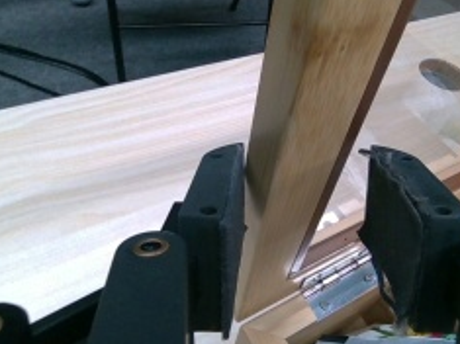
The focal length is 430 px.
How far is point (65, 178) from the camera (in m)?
0.270
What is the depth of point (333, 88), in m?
0.078
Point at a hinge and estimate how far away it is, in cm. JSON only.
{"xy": [339, 282], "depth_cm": 17.3}
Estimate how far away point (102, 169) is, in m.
0.280
